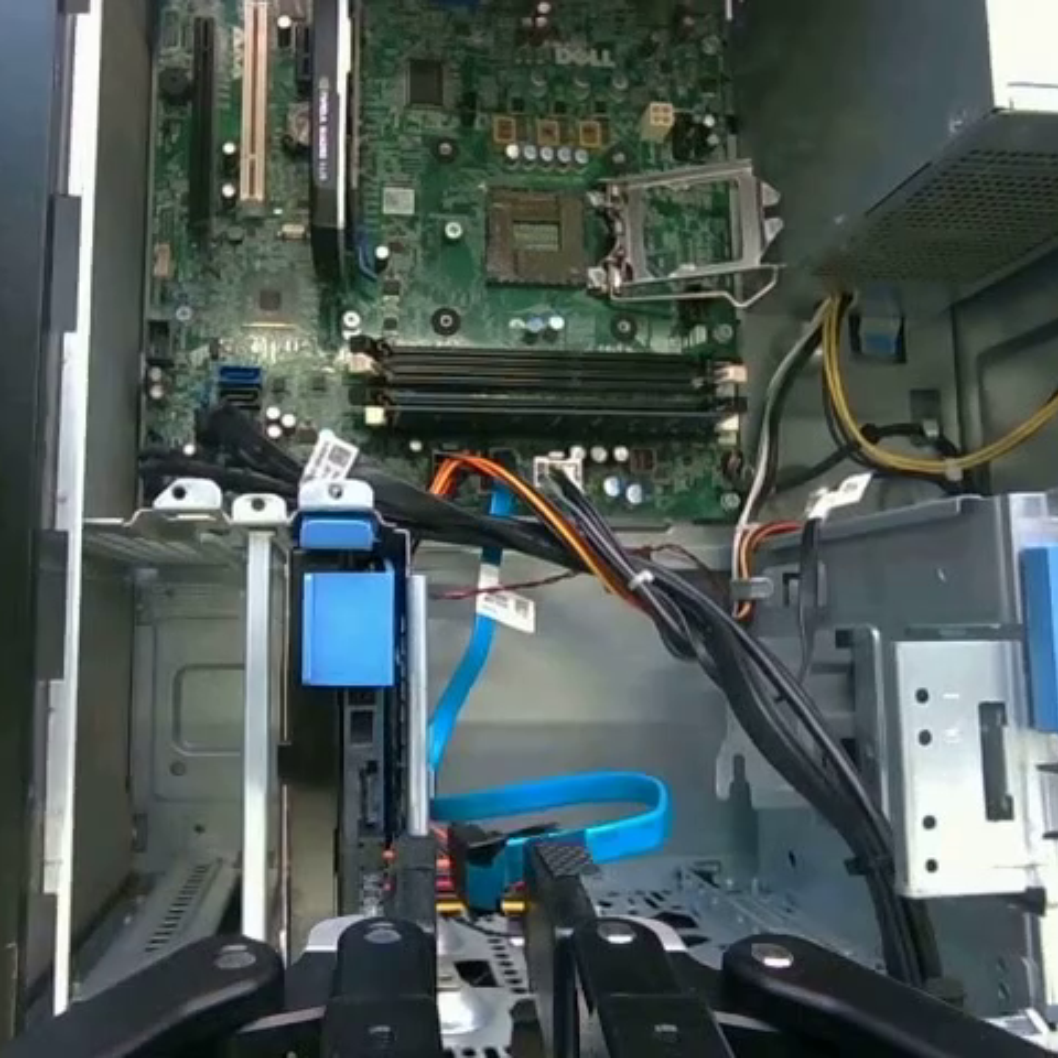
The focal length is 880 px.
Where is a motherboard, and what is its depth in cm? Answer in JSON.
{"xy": [406, 208], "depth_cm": 36.3}
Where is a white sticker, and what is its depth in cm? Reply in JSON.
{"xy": [333, 457], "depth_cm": 27.7}
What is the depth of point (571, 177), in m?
0.370
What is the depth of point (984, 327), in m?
0.373
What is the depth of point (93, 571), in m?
0.290
